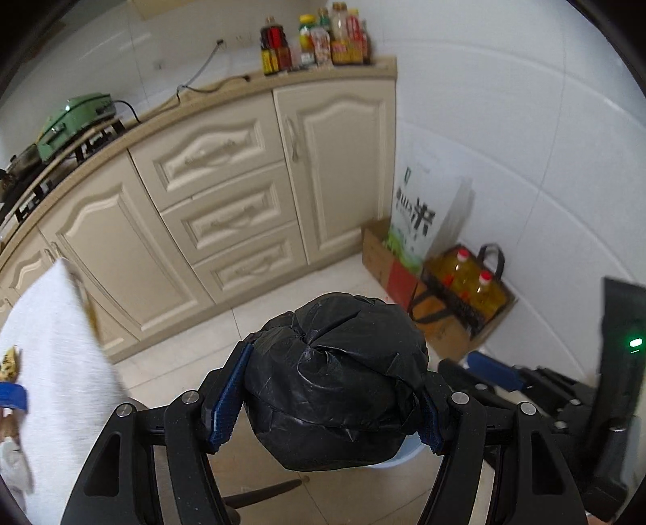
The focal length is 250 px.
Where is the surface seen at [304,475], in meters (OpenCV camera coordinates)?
(-0.044, 0.571, 0.567)

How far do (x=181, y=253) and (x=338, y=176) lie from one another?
56.7 cm

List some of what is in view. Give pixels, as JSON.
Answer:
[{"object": "light blue bin", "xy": [398, 457]}]

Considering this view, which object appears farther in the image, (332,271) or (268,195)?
(332,271)

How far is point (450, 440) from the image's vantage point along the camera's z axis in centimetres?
5.7

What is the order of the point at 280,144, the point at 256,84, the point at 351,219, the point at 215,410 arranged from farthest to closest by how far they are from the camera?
1. the point at 351,219
2. the point at 280,144
3. the point at 256,84
4. the point at 215,410

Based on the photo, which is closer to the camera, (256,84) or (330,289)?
(256,84)

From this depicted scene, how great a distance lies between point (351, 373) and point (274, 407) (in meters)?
0.030

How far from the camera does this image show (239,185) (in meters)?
0.659

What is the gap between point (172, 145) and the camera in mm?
484

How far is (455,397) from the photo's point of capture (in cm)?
7.0

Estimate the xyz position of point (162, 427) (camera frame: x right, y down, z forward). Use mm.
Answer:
(-52, 49, 61)

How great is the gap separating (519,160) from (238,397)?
672 millimetres

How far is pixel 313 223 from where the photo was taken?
2.912 ft

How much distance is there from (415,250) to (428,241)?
0.217ft

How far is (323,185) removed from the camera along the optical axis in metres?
0.792

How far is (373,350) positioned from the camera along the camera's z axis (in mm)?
84

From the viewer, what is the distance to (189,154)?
20.70 inches
